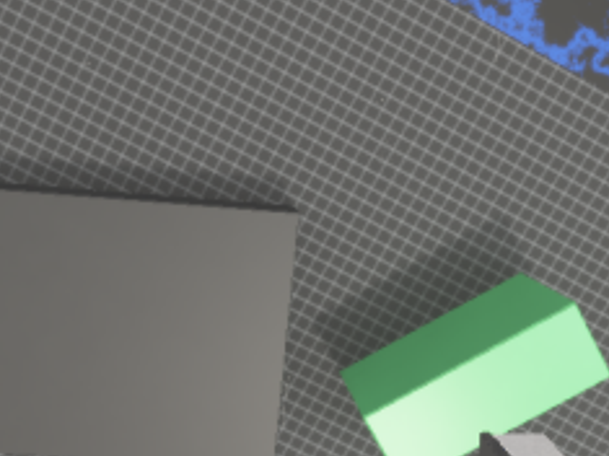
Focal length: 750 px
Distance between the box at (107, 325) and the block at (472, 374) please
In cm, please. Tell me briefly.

Around 20.7 centimetres.

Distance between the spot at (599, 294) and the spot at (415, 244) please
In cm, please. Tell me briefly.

Around 12.4 centimetres.

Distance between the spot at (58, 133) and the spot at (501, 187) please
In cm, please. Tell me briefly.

Around 27.4 centimetres.

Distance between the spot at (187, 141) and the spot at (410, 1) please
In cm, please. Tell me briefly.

Around 15.7 centimetres.

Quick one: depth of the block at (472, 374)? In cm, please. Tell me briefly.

Maybe 41.9 centimetres.

